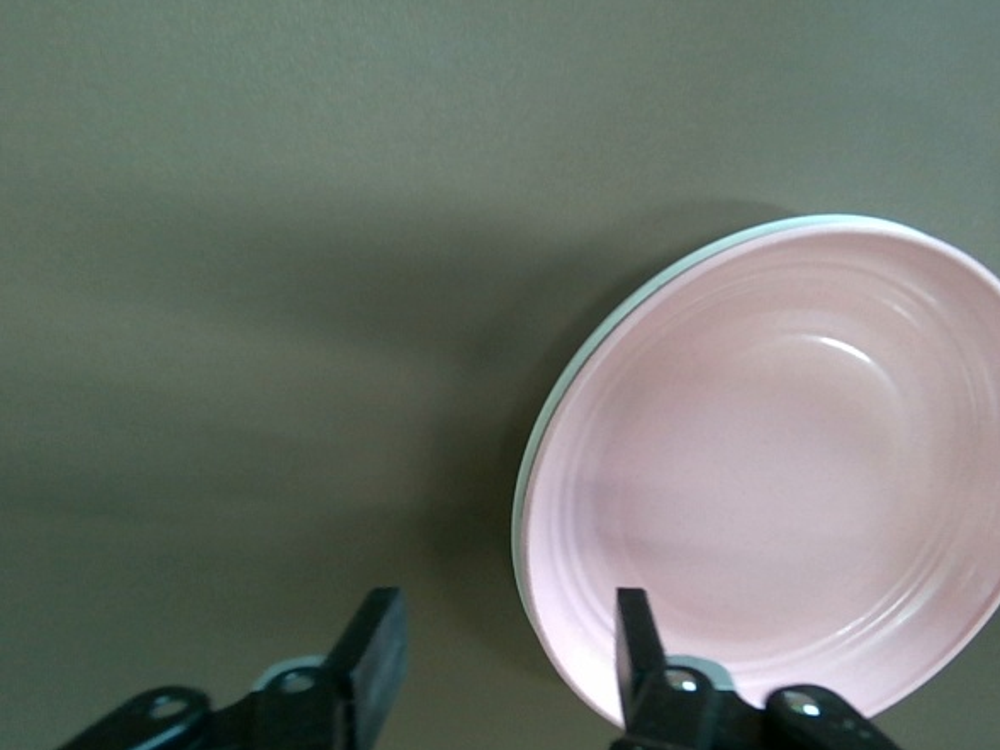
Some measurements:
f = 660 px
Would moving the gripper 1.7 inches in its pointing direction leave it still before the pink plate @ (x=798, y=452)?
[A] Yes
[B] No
[A] Yes

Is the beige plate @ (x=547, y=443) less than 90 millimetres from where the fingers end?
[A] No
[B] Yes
[B] Yes

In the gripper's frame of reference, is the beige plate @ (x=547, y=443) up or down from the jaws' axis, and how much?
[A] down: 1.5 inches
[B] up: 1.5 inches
[B] up: 1.5 inches

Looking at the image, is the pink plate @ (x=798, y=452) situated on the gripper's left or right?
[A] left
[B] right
[B] right

